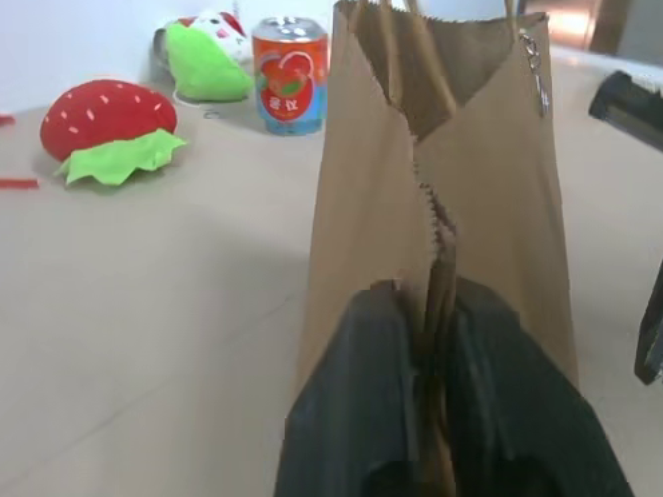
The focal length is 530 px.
Operator: point (56, 456) further from lens than point (64, 354)
Write 1 for yes and 0 for no.
Robot: 0
Operator: point (300, 417) further from lens than point (108, 107)
Write 1 for yes and 0 for no.
Robot: 0
Operator: point (289, 114) further from lens than point (213, 233)
Write 1 for yes and 0 for no.
Robot: 1
Operator: Guess how far point (32, 221) is from the lens. I need it in inches.
Robot: 14.2 in
